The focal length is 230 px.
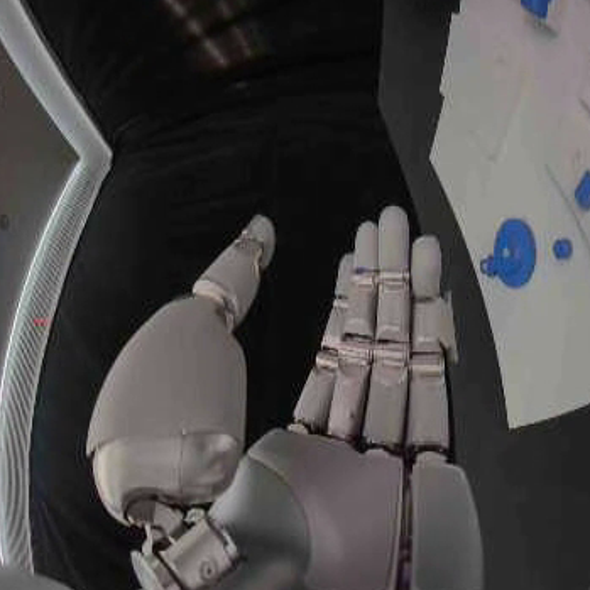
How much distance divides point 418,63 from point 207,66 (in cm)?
117.0

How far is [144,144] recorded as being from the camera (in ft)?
4.060

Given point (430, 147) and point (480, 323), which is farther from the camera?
point (430, 147)

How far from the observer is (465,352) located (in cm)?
31.6

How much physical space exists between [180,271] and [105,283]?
0.461 meters

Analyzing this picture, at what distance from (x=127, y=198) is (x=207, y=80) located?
708mm

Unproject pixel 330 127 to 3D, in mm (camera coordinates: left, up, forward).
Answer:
(-174, 630, 980)

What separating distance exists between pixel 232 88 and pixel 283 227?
842mm

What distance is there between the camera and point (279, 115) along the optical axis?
1.065 m

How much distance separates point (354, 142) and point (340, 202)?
29.7 centimetres

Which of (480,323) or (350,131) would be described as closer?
(480,323)

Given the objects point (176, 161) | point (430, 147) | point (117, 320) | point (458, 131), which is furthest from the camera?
point (176, 161)

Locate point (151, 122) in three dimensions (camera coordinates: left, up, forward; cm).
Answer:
(93.5, 92.5, 118.4)

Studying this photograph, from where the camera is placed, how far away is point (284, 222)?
82.6 cm

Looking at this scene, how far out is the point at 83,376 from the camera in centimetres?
72.4

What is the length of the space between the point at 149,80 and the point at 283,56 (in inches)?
31.82

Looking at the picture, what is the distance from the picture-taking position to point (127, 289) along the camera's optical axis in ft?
2.740

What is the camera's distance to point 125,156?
1.247m

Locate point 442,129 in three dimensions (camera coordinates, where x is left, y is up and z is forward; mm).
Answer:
(-251, 223, 309)

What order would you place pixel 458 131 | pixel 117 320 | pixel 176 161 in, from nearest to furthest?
pixel 458 131 < pixel 117 320 < pixel 176 161

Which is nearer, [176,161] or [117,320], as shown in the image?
[117,320]

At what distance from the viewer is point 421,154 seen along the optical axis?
414mm

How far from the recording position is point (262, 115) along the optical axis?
42.81 inches
